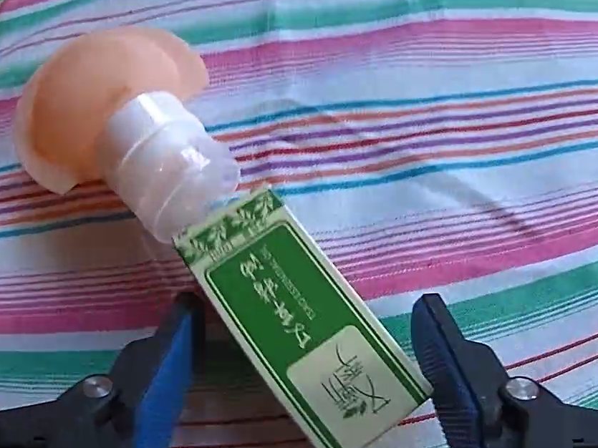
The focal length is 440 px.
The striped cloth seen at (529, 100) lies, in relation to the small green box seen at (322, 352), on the right side of it in the image.
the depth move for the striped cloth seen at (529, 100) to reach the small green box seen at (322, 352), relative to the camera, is closer
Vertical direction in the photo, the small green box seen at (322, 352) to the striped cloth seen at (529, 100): up.
